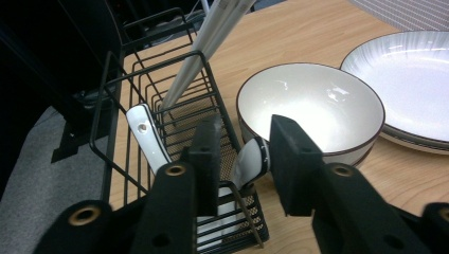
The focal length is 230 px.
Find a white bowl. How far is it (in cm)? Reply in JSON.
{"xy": [309, 92], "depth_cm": 22.3}
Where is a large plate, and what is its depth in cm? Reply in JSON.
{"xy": [399, 61], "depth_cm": 29.8}
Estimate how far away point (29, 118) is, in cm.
117.7
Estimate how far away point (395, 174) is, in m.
0.223
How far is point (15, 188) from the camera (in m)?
1.152
